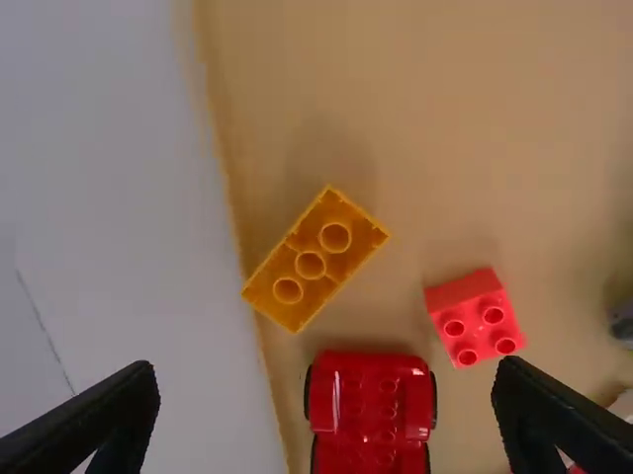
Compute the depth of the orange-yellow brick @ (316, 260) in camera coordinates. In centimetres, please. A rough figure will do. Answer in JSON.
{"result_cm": 16}

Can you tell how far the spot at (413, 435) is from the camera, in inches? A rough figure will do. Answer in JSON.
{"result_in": 7}

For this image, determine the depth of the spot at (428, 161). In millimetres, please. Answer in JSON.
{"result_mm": 162}

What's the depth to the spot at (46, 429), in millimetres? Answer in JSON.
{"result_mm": 61}

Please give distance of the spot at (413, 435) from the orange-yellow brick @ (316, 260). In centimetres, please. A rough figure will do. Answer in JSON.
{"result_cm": 10}

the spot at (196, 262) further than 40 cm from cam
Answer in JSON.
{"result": false}

